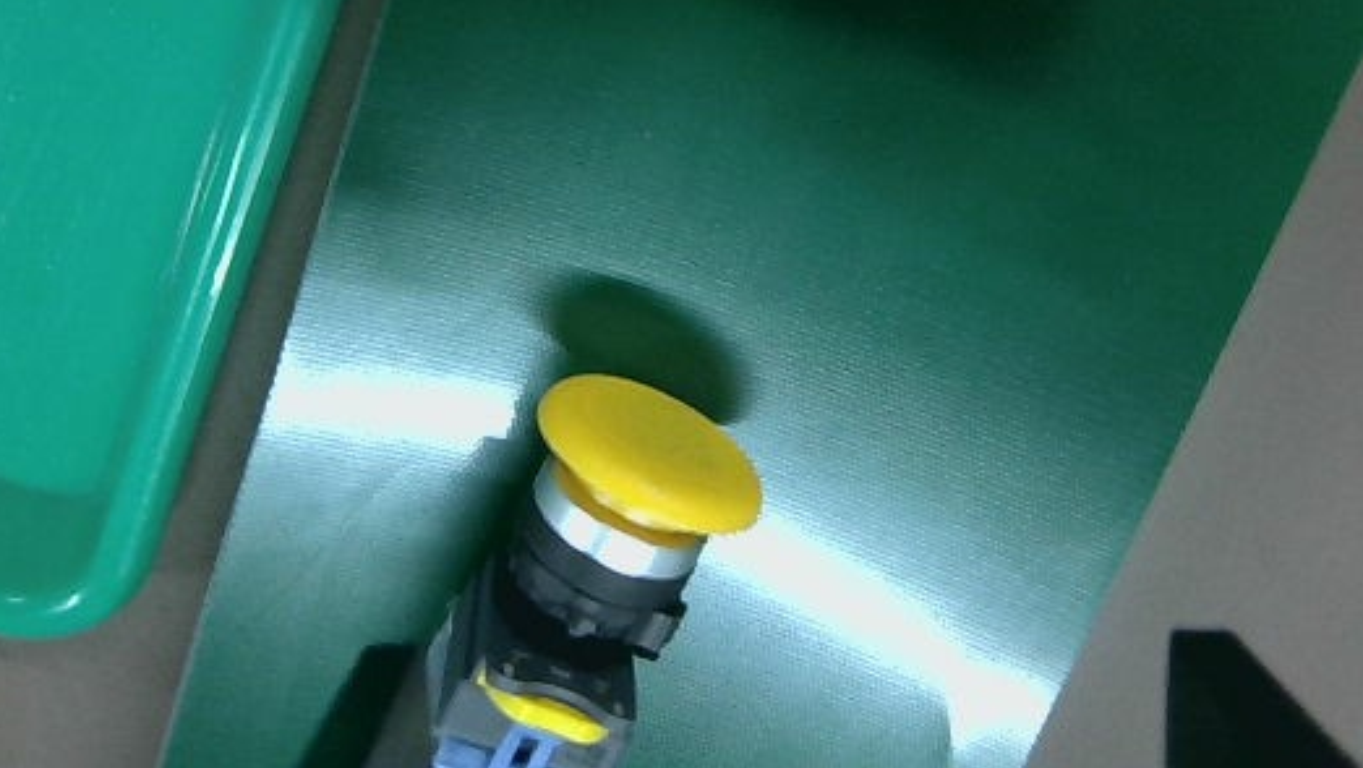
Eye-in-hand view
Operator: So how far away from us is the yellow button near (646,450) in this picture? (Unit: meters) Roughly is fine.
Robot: 0.19 m.
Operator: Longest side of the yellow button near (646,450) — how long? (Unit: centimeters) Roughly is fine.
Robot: 4 cm.
